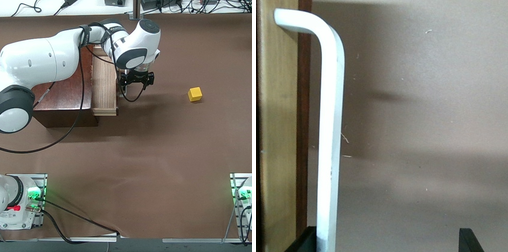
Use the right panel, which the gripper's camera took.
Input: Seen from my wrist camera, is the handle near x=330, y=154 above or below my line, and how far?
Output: up 6.1 cm
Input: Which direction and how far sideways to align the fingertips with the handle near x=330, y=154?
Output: left 2.9 cm
